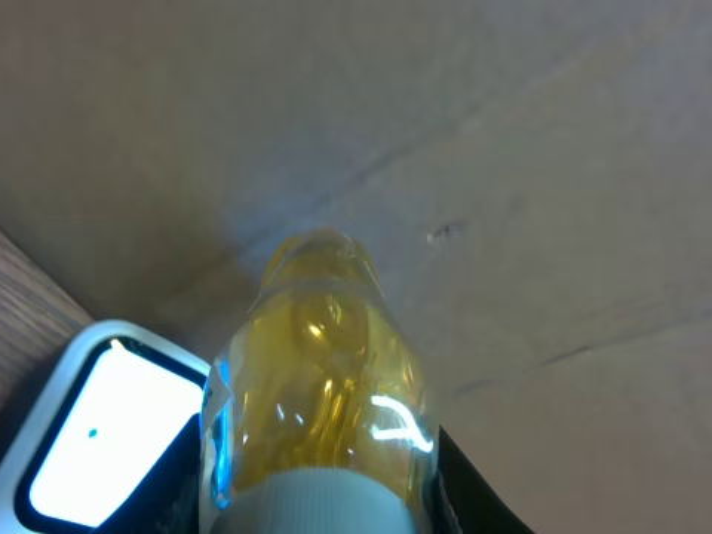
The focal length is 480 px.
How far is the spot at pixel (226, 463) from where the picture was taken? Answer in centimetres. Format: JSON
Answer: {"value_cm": 7.1}
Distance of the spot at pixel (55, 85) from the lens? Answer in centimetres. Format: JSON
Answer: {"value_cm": 23.4}
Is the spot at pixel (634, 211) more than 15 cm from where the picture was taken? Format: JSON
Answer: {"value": true}
